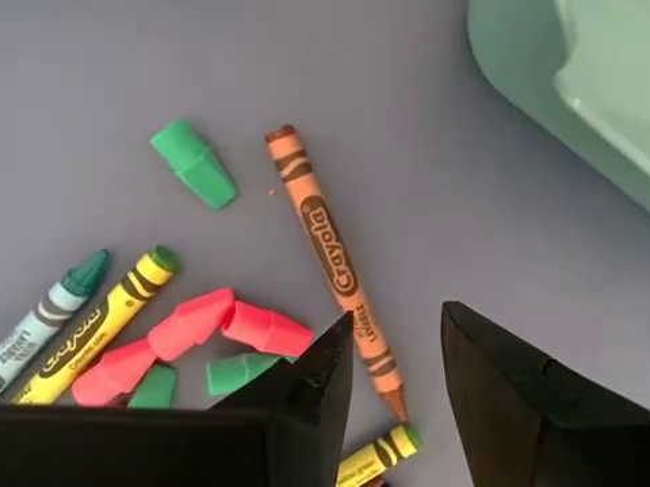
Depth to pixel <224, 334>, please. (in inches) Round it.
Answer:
5 in
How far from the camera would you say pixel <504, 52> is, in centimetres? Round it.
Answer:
10 cm
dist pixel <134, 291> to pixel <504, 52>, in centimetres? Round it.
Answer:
11 cm
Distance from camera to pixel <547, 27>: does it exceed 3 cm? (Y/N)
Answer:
Y
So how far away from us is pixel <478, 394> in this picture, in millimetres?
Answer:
77 mm
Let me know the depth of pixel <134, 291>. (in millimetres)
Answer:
119 mm
